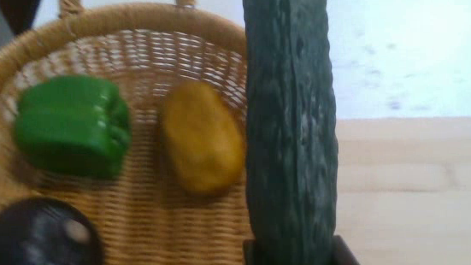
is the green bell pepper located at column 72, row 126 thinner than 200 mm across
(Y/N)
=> Y.
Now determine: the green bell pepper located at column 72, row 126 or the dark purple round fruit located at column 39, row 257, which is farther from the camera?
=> The green bell pepper.
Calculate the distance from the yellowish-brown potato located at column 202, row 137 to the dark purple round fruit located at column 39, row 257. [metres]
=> Roughly 0.137 m.
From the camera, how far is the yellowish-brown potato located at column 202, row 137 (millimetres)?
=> Roughly 369 mm.
